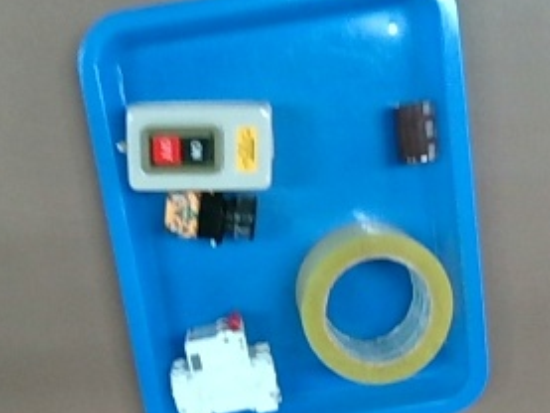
Query: Thinking about their actual sizes, which is smaller, the blue tray at (336, 50) or the tape? Answer in JSON.
Result: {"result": "tape"}
Query: i want the tape at (388, 358) where the blue tray at (336, 50) is. how far left/right, up/down and forward/back in camera terms? Report lengths in cm. No need to be exact. Count right and down and forward as positive. Answer in JSON.
Result: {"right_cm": -4, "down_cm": -22, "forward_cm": -1}
